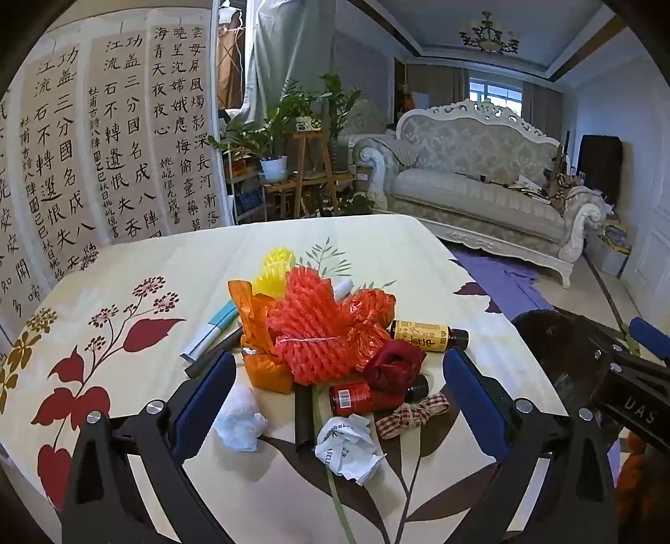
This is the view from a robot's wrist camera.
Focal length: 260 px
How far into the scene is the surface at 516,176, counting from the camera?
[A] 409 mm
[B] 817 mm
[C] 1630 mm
[C] 1630 mm
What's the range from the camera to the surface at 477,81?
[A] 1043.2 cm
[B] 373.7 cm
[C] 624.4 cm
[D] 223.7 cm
[B] 373.7 cm
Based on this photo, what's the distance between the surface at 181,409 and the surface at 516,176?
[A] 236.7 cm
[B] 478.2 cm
[A] 236.7 cm
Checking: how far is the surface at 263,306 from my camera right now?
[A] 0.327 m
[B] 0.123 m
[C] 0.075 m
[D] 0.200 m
[D] 0.200 m
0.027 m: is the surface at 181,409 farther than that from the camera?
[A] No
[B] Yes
[B] Yes
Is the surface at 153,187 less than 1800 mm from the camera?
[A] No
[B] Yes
[B] Yes
